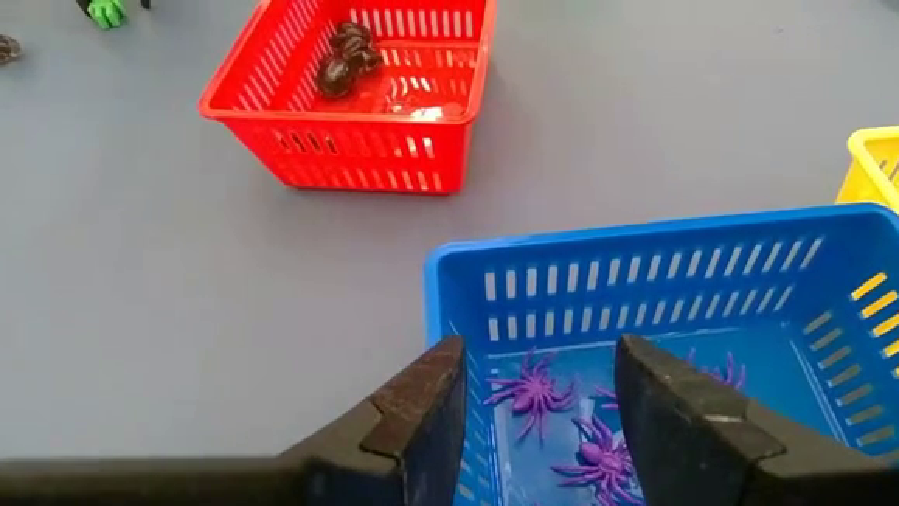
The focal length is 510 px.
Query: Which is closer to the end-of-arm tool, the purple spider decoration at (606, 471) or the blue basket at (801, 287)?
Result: the purple spider decoration
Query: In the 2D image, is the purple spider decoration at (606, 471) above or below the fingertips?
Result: below
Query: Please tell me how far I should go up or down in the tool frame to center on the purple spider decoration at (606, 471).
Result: 67 millimetres down
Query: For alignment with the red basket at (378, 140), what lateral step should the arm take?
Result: 59 millimetres left
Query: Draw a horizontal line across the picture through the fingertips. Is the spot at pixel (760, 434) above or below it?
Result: below
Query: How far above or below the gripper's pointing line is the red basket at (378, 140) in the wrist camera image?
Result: 35 millimetres up
